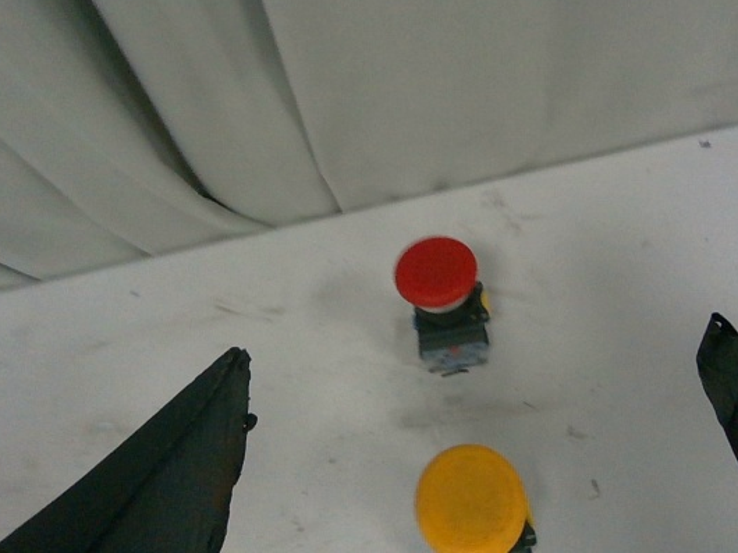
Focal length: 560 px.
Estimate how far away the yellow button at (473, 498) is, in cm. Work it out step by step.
Physical size ≈ 3.8 cm
Endpoints: (415, 498), (527, 498)
Apparent size = 527 - 415 = 112 px
Depth = focal length × physical size / apparent size = 560 × 3.8 / 112 = 19.0 cm
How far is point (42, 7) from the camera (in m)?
0.219
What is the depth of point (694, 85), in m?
0.323
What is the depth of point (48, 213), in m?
0.325
